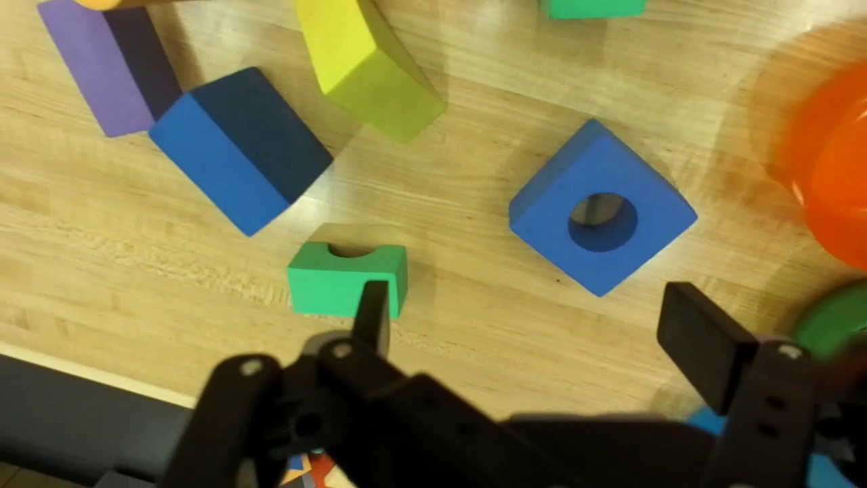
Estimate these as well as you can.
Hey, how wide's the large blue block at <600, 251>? It's about 3.3 inches across.
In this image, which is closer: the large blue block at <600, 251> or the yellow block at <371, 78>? The yellow block, by the look of it.
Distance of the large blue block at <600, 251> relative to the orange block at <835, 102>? approx 5.4 inches
